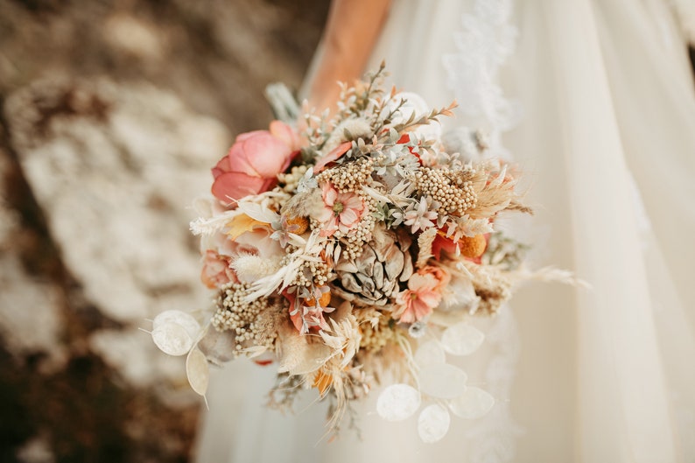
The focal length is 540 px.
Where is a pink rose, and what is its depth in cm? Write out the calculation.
Location: (255, 162)
Opposite edges: (214, 195), (292, 130)
Apparent size = sqrt((292 - 214)^2 + (195 - 130)^2) = 102 px
Physical size: about 9.3 cm
Depth = focal length * physical size / apparent size = 540 * 9.3 / 102 = 49.2 cm
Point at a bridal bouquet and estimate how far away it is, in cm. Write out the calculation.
Location: (352, 259)
Opposite edges: (165, 351), (515, 178)
Apparent size = sqrt((515 - 165)^2 + (351 - 178)^2) = 390 px
Physical size: about 34.0 cm
Depth = focal length * physical size / apparent size = 540 * 34.0 / 390 = 47.1 cm
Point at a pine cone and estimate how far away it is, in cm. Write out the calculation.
Location: (375, 270)
Opposite edges: (345, 298), (410, 237)
Apparent size = sqrt((410 - 345)^2 + (298 - 237)^2) = 89 px
Physical size: about 7.4 cm
Depth = focal length * physical size / apparent size = 540 * 7.4 / 89 = 44.9 cm
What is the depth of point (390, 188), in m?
0.450
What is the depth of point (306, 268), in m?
0.441
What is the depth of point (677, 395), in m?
0.624
